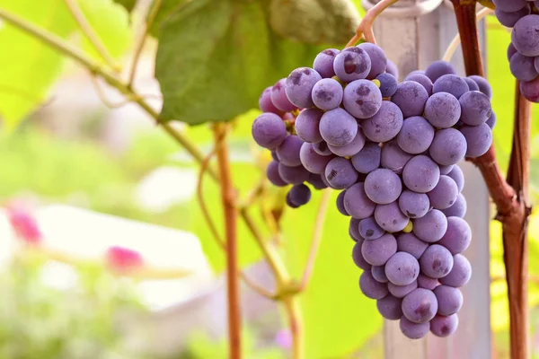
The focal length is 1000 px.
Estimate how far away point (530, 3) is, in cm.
40.7
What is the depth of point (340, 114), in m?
0.387
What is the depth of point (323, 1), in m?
0.493
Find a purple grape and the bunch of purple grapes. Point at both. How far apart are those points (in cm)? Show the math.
Purple grape: pixel (384, 123), depth ≈ 39.2 cm
Bunch of purple grapes: pixel (387, 170), depth ≈ 39.9 cm
Offset across the image ≈ 1.8 cm
Depth offset = 39.9 − 39.2 = 0.7 cm
Distance = √(offset across the image² + depth offset²) = √(1.8² + 0.7²) = 1.9 cm
